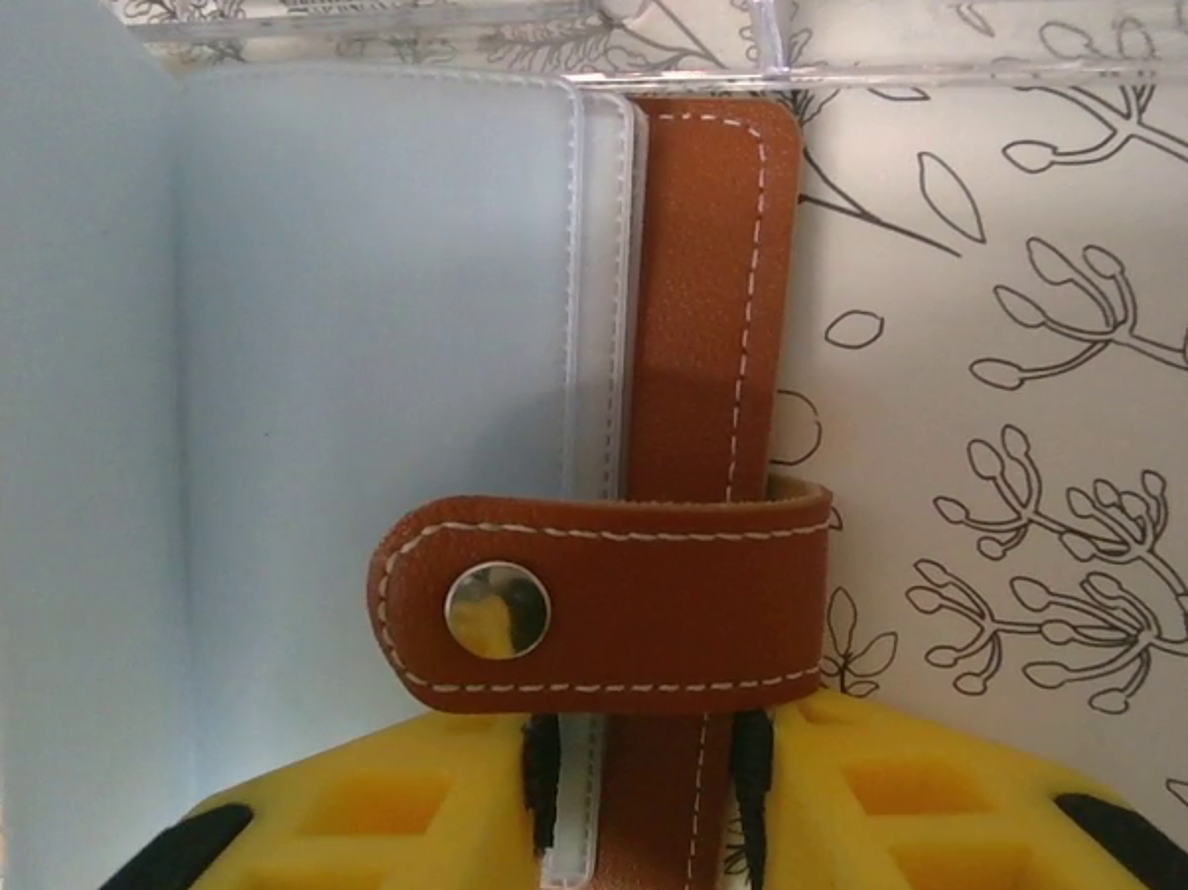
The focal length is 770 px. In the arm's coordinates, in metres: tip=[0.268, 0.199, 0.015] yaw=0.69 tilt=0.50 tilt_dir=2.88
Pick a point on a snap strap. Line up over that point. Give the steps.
Snap strap: at (594, 608)
Where the gripper would land: (647, 713)
Error right in the image ≈ 0.003 m
Error up in the image ≈ 0.019 m
Image right, in the arm's axes = (cos(yaw), sin(yaw)) = (cos(0.69), sin(0.69)) = (0.771, 0.637)
Image up, in the arm's axes = (-sin(yaw), cos(yaw)) = (-0.637, 0.771)
Move = error right × image right + error up × image up = 0.003 × (0.771, 0.637) + 0.019 × (-0.637, 0.771) = (-0.010, 0.017) m
Goal = tip + move = (0.268, 0.199) + (-0.010, 0.017) = (0.258, 0.216) m
Distance to move = √((-0.010)² + 0.017²) = 0.01972 m
Lined up already (within 0.02 m)? 0.01972 < 0.02, so yes
